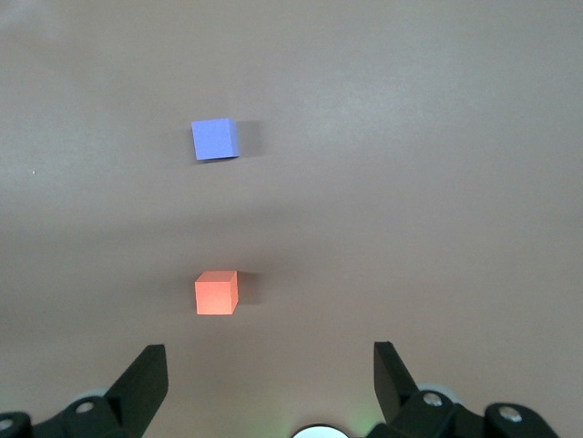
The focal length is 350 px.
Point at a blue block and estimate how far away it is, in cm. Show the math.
Pixel: (215, 136)
Opposite edges: (194, 141), (237, 137)
Apparent size = √((237 - 194)² + (141 - 137)²) = 43 px
Real size ≈ 6.9 cm
Depth = focal length · real size / apparent size = 350 · 6.9 / 43 = 56.2 cm
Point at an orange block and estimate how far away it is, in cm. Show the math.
Pixel: (215, 286)
Opposite edges: (216, 271), (216, 314)
Apparent size = 314 - 271 = 43 px
Real size ≈ 7.7 cm
Depth = focal length · real size / apparent size = 350 · 7.7 / 43 = 62.7 cm
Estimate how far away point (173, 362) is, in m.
0.71
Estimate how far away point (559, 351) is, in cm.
67.3
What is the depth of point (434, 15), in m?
0.57
